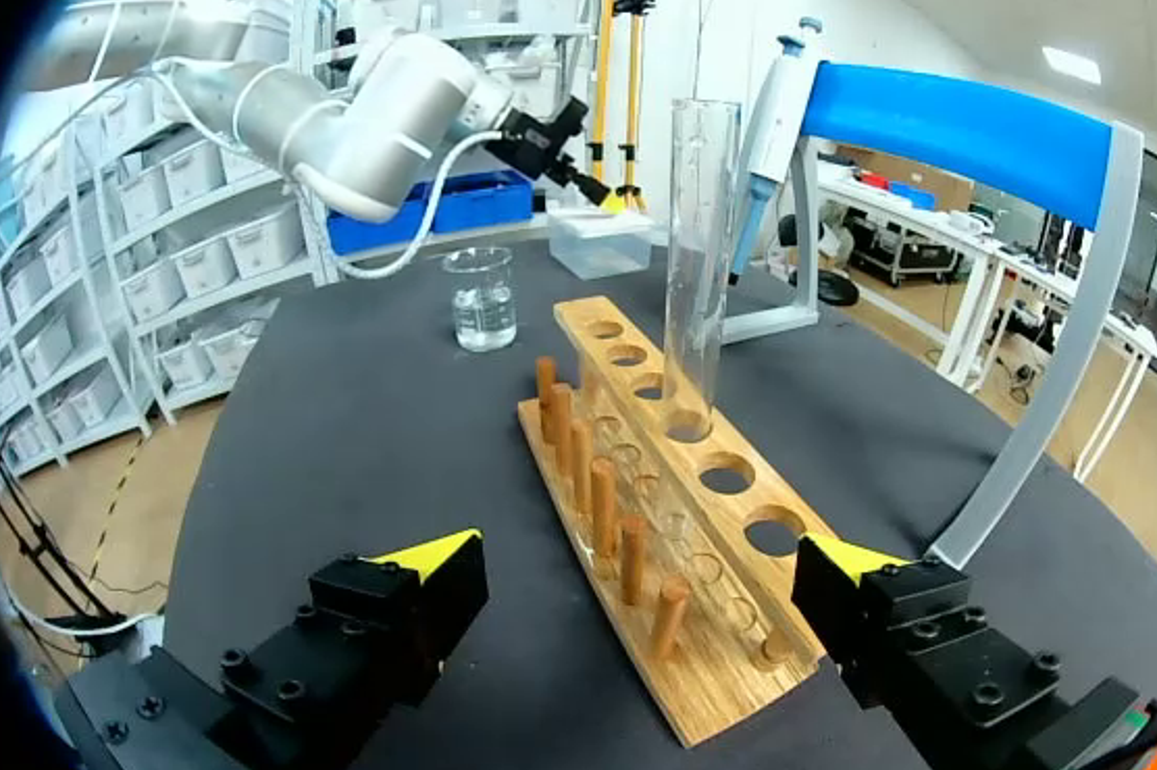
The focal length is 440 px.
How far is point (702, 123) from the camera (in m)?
0.105
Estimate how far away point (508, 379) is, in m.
0.349
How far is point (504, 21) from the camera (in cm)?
123.0
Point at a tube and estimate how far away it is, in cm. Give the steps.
Pixel: (700, 242)
Opposite edges: (668, 268), (728, 270)
Apparent span = sqrt((728 - 668)**2 + (270 - 268)**2) = 60 px
Physical span ~ 1.9 cm
Distance = focal length * physical span / apparent span = 440 * 1.9 / 60 = 13.9 cm
